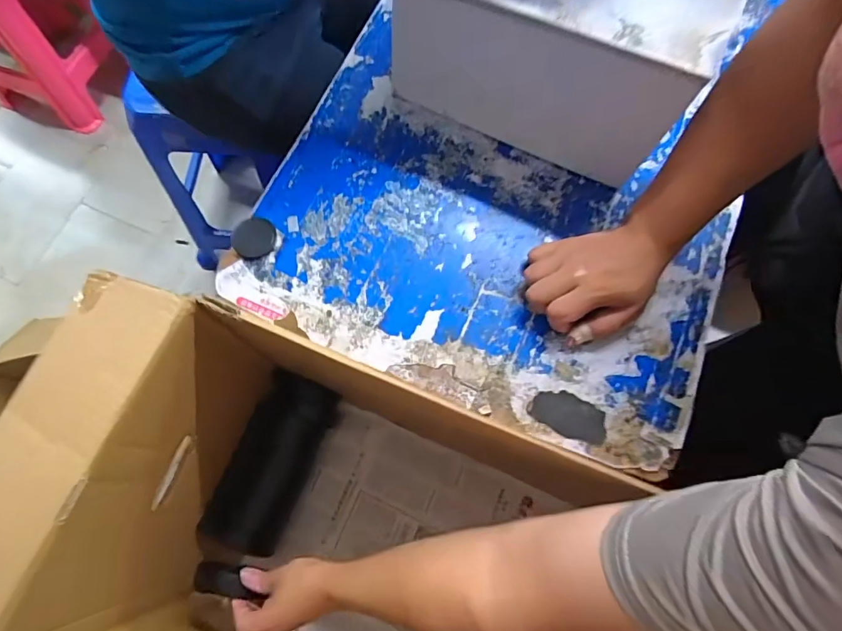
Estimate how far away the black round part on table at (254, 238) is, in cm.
52.6
